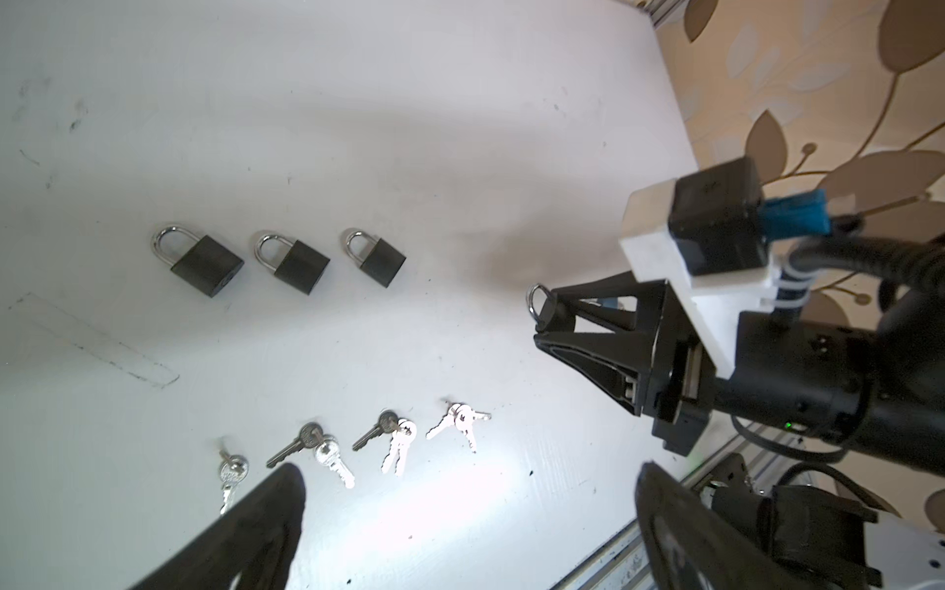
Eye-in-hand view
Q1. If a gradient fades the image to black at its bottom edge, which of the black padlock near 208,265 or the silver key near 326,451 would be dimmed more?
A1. the silver key

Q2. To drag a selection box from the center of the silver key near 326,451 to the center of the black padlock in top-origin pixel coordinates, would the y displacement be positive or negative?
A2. negative

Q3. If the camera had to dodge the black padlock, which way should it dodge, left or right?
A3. right

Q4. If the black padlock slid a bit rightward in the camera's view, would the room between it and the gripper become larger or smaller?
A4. smaller

